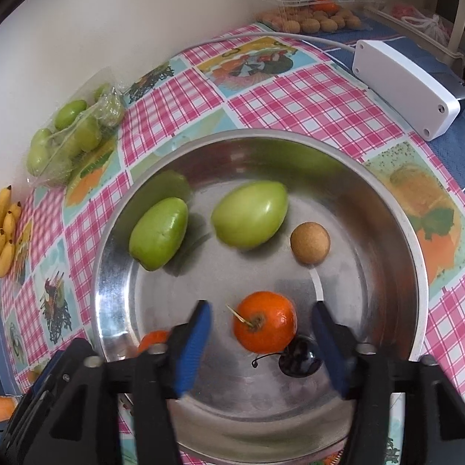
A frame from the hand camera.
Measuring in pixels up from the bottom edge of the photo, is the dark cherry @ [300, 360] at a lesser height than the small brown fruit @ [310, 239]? yes
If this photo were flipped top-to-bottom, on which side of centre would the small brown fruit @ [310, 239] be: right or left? right
